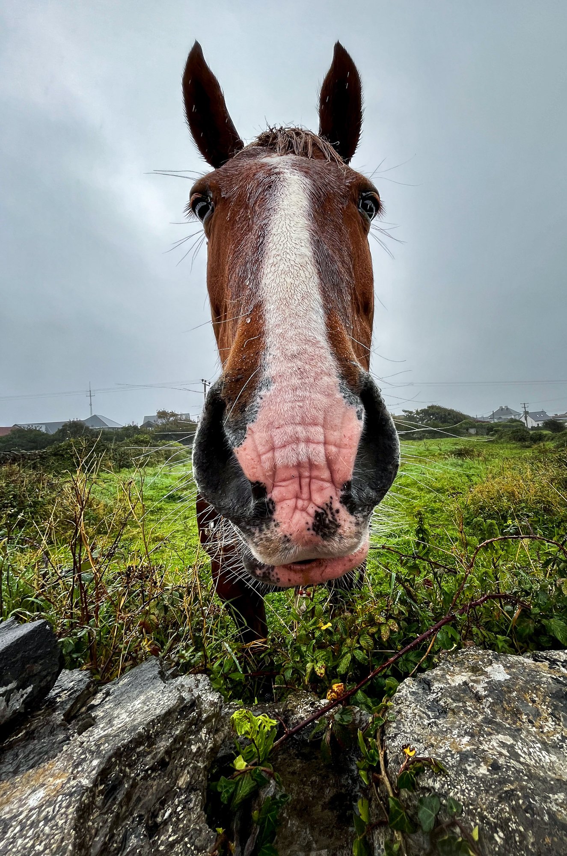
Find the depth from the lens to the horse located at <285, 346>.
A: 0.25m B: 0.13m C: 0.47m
C
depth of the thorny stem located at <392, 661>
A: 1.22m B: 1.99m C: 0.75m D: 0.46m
D
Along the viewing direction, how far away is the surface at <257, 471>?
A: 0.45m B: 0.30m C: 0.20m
A
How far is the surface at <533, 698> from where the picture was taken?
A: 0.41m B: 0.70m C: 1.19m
A
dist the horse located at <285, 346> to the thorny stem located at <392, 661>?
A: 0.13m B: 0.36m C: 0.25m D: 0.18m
B
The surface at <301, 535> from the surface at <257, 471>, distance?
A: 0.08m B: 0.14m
A
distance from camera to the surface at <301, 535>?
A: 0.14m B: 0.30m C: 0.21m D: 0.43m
D
